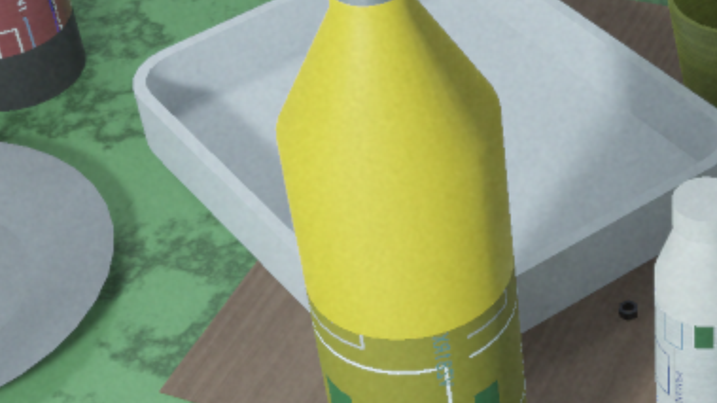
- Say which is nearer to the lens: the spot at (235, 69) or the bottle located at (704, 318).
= bottle located at (704, 318)
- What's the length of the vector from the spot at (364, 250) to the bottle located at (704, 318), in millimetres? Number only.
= 191
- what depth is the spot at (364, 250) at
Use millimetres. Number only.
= 673
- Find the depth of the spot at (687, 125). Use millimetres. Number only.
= 988
